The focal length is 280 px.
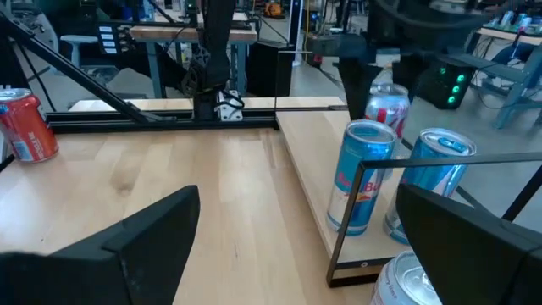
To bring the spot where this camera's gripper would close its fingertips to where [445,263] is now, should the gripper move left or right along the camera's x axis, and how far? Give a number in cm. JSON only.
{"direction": "right", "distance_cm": 4.2}

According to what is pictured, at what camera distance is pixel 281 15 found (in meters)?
4.898

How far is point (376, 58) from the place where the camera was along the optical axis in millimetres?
302

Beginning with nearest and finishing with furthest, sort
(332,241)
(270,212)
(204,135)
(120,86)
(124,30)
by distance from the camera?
(332,241) → (270,212) → (204,135) → (124,30) → (120,86)

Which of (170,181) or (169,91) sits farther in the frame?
(169,91)

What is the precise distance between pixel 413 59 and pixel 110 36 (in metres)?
1.984

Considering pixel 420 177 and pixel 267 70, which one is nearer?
pixel 420 177

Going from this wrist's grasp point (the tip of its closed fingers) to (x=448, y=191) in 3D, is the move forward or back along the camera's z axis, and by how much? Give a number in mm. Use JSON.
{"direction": "forward", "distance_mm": 167}

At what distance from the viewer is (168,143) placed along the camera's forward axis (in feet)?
1.911

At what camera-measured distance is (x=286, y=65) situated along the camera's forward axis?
8.415 feet

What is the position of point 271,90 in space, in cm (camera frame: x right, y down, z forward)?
(0.8, -57.0, 258.0)

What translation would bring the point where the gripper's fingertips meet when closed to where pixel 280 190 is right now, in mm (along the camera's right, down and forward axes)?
(7, 47, 363)

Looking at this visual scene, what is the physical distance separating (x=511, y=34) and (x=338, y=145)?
2.877m

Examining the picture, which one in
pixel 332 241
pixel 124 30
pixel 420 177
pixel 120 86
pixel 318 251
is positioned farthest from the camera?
pixel 120 86

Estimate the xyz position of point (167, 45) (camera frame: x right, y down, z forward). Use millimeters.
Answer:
(-675, -693, 1799)

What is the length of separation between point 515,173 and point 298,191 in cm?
236.2

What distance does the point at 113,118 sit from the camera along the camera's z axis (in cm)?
63.4

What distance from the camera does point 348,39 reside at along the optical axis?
0.273m

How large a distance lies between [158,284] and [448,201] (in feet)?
0.299

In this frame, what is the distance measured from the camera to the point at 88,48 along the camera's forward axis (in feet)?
6.415

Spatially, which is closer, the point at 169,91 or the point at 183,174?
the point at 183,174

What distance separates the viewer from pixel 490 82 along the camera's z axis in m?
3.014

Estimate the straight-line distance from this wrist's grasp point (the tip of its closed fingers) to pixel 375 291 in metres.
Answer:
0.176

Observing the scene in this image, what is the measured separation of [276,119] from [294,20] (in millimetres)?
3628

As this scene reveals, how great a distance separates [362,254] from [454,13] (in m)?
0.256

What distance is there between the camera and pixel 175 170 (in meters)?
0.506

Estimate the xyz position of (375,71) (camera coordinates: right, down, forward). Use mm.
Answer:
(114, -86, 298)
